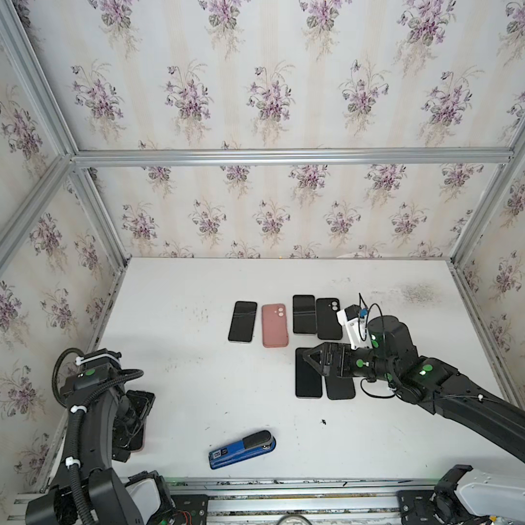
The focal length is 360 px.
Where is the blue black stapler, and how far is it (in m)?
(262, 441), 0.792 m
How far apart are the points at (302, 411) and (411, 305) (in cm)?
49.8
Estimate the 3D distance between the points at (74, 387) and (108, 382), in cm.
6.2
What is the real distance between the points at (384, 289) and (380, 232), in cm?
20.6
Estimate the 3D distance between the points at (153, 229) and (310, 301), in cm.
58.2
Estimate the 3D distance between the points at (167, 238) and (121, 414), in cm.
70.9
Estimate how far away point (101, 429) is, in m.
0.48
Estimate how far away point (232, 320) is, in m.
1.06
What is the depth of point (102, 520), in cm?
39.8
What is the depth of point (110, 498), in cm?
39.8
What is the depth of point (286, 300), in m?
1.12
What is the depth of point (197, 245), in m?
1.24
